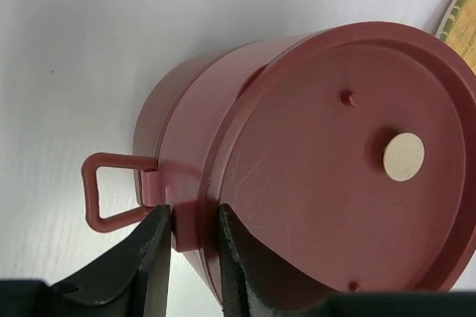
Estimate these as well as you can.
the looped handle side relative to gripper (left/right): Left
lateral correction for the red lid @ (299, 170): Right
